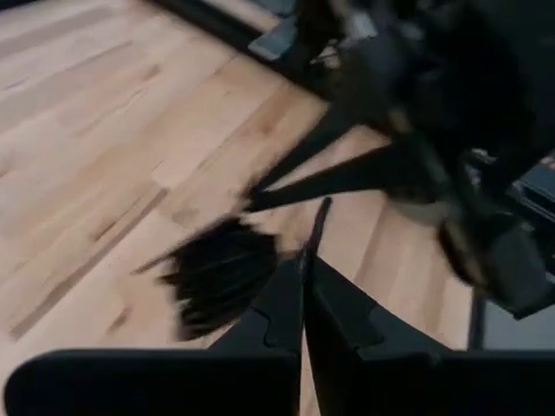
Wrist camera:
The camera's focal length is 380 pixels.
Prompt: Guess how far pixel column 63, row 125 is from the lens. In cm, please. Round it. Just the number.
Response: 41

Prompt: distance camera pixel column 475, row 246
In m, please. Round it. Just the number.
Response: 0.16

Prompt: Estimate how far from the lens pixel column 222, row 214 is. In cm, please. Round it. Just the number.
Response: 41

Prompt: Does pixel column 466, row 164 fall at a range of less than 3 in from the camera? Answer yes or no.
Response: no

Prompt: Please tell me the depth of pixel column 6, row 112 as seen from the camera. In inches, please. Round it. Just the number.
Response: 16

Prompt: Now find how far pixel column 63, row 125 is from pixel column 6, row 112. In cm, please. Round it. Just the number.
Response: 6

